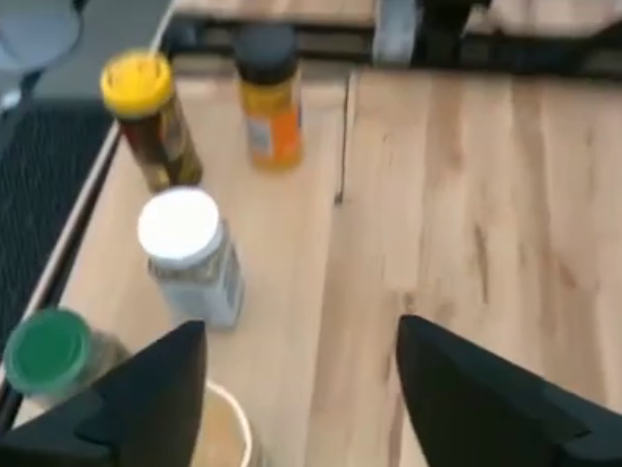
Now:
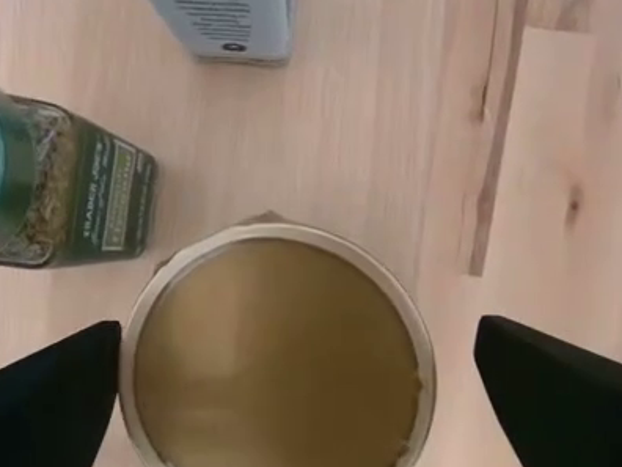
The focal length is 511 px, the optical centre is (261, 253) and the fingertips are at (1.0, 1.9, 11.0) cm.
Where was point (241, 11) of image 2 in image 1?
[203, 303]
